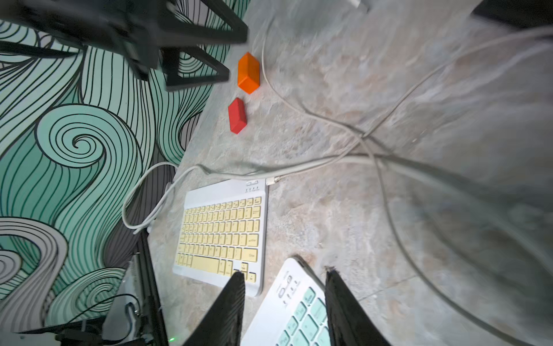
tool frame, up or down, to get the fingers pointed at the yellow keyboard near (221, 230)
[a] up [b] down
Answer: b
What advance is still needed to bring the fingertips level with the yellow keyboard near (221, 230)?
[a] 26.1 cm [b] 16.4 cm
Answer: b
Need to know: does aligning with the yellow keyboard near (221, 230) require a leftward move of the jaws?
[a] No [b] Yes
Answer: b
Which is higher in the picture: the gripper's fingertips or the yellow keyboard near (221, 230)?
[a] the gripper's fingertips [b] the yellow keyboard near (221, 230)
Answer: b
